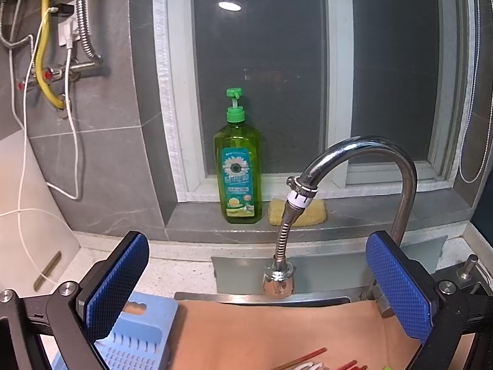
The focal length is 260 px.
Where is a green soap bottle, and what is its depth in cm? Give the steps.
Pixel: (238, 140)
Edge pixels: (215, 156), (259, 155)
Size in pixels = √((259 - 215)² + (156 - 155)²) = 44 px
Physical size ≈ 8.7 cm
Depth = focal length × physical size / size in pixels = 260 × 8.7 / 44 = 51.4 cm
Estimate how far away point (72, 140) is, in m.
0.46
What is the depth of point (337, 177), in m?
0.63
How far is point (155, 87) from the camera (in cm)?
51.0
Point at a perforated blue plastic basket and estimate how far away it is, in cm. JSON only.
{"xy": [135, 351], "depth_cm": 32.2}
